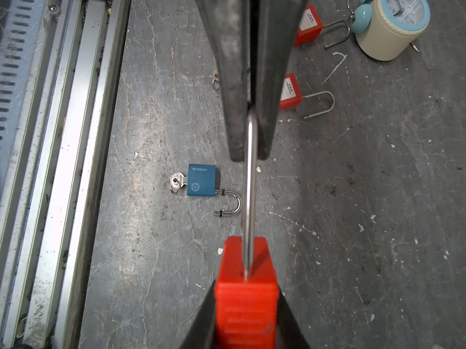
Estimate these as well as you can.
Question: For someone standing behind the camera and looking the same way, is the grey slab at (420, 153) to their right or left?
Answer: right

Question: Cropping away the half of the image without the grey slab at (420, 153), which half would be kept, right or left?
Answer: right

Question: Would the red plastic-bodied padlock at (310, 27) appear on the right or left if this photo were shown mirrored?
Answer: left

